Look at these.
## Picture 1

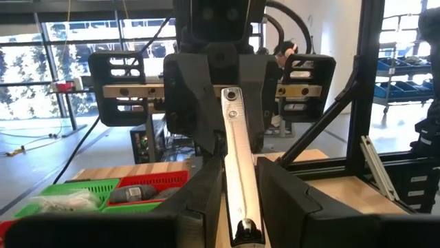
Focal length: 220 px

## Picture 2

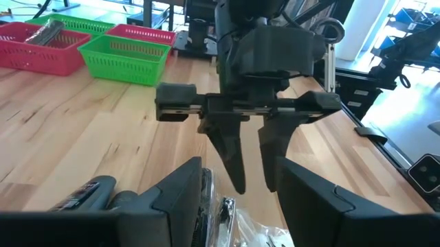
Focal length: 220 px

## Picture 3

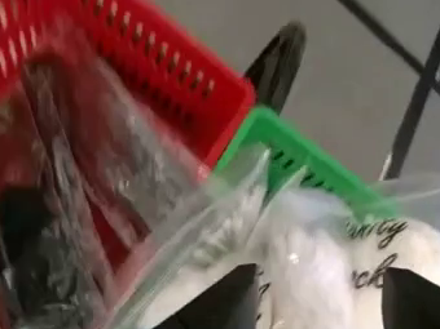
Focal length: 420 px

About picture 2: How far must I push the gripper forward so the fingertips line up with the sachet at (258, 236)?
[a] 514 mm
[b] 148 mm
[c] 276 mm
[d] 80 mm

d

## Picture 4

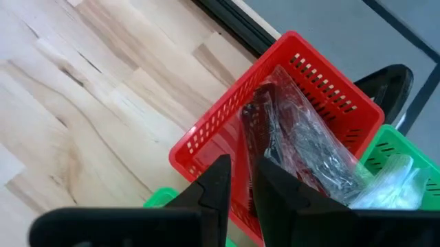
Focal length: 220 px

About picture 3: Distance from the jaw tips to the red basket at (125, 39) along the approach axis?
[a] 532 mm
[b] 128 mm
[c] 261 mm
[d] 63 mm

b

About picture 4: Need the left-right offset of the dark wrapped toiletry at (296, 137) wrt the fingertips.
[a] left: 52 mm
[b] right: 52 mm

b

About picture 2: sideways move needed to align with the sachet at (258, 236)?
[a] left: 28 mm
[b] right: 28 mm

b

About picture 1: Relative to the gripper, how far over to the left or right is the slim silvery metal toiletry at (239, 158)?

Left: 2 mm

